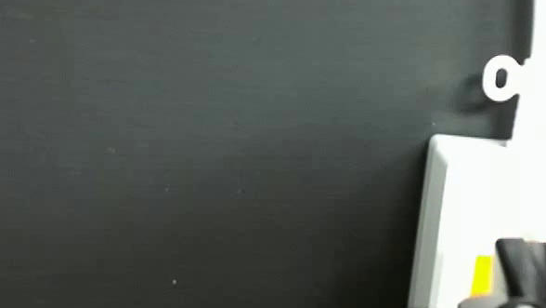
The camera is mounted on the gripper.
1. What's the z-distance of point x=84, y=176 from the camera? Roughly is fine.
about 242 millimetres
2. Guess how far point x=270, y=102 is from the lens. Roughly is fine.
about 231 millimetres
3. Please tell me the depth of point x=422, y=79 as seen from the camera. Roughly is fine.
about 225 millimetres
4. Tell me if point x=170, y=57 is beyond 100 millimetres from the camera. Yes or no?
yes
5. depth from camera for point x=159, y=77
Roughly is fine.
about 232 millimetres
